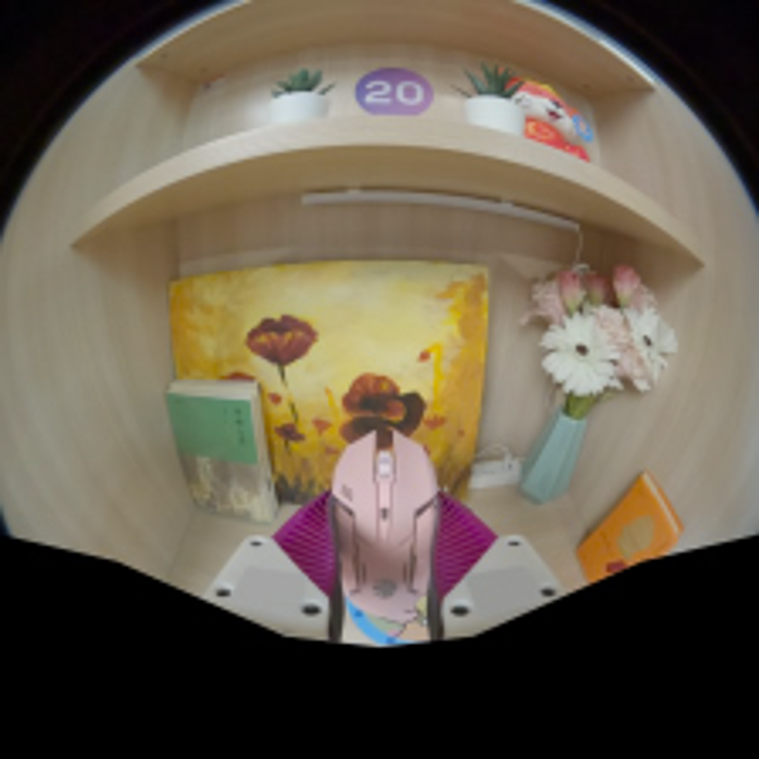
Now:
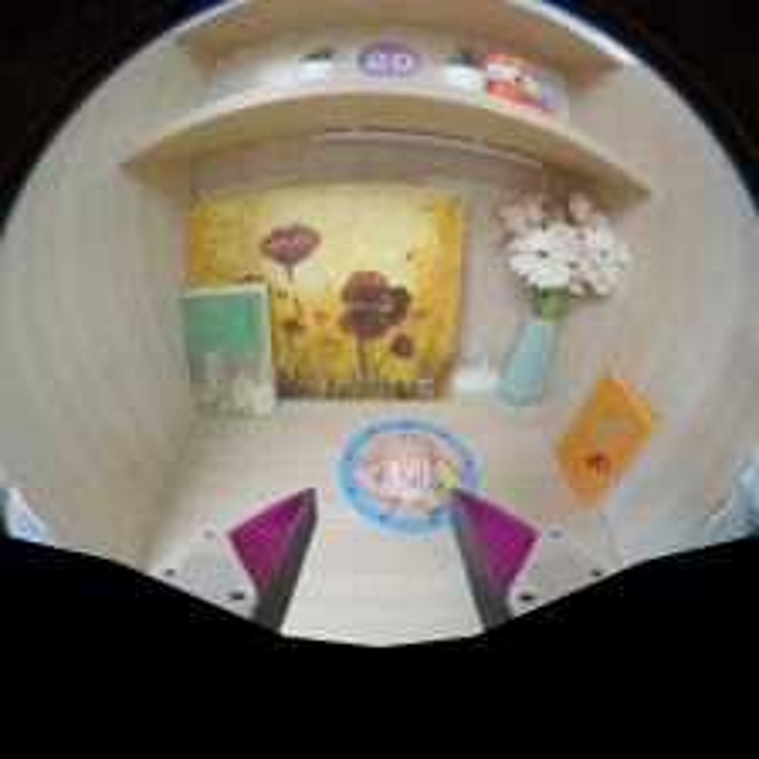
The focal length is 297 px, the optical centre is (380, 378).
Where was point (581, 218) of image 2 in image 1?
[625, 299]
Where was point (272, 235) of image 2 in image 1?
[260, 327]
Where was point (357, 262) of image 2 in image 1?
[361, 364]
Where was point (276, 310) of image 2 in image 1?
[270, 414]
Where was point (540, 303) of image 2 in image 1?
[573, 403]
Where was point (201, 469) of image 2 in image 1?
[200, 573]
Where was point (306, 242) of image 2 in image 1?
[300, 337]
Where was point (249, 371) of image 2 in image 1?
[243, 479]
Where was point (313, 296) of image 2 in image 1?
[311, 402]
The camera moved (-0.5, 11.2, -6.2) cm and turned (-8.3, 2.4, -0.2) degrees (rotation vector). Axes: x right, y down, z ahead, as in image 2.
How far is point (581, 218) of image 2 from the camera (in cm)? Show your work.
In image 1: (625, 299)
Lens distortion: too large to triangulate
Depth ≈ 33.6 cm
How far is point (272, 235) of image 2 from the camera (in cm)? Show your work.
In image 1: (260, 327)
Lens distortion: too large to triangulate
Depth ≈ 43.8 cm
